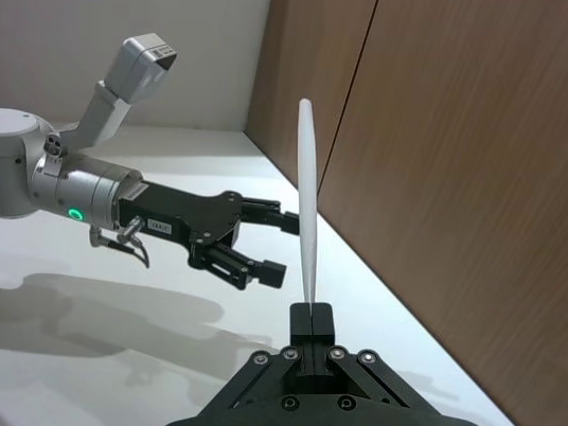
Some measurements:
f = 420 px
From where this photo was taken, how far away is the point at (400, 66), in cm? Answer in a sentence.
The camera is separated from the point at (400, 66) by 58.2 centimeters.
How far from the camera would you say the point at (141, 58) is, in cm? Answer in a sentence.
The camera sees the point at (141, 58) at a depth of 31.5 centimeters.
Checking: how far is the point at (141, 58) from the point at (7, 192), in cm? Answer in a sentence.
The distance separating the point at (141, 58) and the point at (7, 192) is roughly 17.0 centimeters.
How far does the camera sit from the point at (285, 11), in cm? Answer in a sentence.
Along the camera's viewing axis, the point at (285, 11) is 85.4 centimeters out.
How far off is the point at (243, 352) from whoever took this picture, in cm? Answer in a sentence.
From the lens, the point at (243, 352) is about 46.1 centimeters away.
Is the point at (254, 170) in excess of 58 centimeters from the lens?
yes
